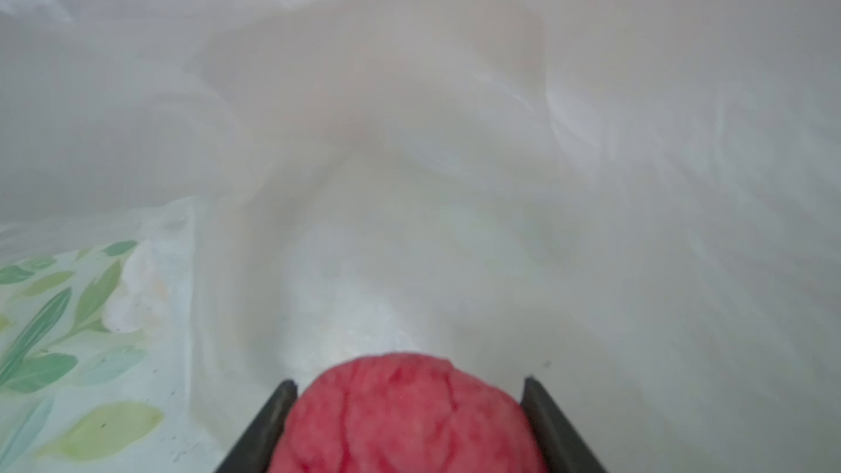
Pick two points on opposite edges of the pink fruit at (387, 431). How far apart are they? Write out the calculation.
Actual size ~ 4.6 cm
Edge pixels: (284, 431), (530, 431)
Size in the image = 530 - 284 = 246 px
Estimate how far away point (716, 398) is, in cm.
14.6
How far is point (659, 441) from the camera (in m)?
0.140
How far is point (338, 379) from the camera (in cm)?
7.7
